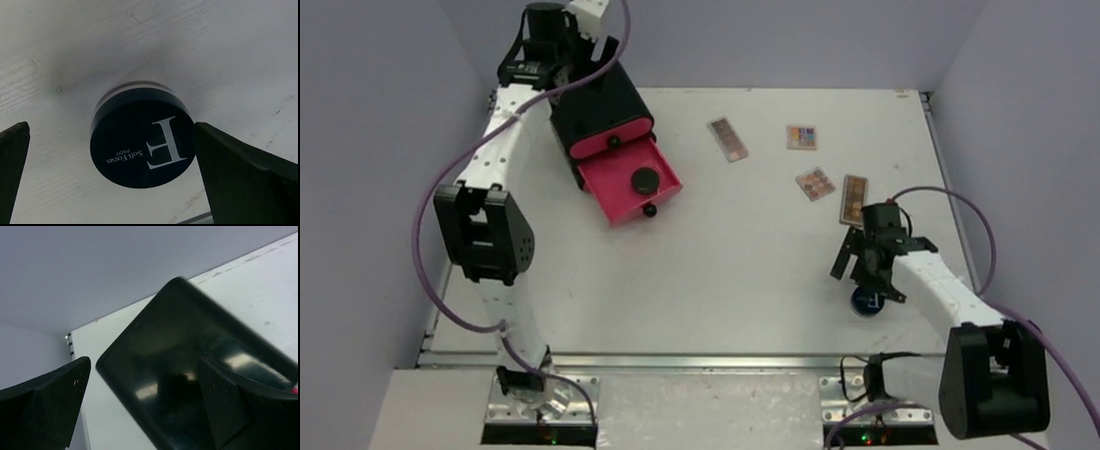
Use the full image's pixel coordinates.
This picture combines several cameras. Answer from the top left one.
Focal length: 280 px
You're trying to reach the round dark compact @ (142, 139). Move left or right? right
